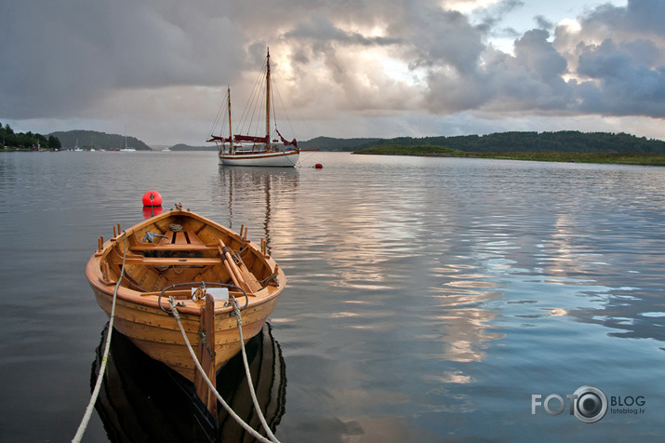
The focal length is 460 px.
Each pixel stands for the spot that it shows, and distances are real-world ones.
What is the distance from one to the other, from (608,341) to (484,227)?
13536mm

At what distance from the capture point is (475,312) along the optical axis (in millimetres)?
10016

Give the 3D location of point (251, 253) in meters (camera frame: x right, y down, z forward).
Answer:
(-1.86, 0.74, 10.63)

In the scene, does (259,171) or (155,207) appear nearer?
(155,207)

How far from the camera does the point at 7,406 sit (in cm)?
634

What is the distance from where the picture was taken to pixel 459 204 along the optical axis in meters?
31.9

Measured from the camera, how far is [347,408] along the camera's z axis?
21.1 feet

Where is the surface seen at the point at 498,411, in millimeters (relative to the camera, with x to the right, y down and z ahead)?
(2299, 2627, 6375)

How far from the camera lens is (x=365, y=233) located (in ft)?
65.0

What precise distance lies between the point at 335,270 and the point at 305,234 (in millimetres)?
6019

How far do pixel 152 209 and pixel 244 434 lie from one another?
76.3 feet

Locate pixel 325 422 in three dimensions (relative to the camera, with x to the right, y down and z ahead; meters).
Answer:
(-0.09, 2.67, 6.13)

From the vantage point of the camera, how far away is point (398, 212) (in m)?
26.7

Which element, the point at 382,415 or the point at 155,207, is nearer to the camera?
the point at 382,415

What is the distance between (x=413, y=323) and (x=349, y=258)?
575cm

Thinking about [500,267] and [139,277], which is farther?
[500,267]

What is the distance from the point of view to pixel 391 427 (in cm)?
602

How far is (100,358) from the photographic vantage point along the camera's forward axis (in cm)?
796

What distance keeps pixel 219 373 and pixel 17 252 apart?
12243 millimetres

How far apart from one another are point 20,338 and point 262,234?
36.4ft

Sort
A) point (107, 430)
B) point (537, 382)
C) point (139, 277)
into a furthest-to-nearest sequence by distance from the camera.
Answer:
point (139, 277) > point (537, 382) > point (107, 430)

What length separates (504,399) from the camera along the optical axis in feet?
21.8

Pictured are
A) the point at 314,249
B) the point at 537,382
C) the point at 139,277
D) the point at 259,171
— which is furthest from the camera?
the point at 259,171
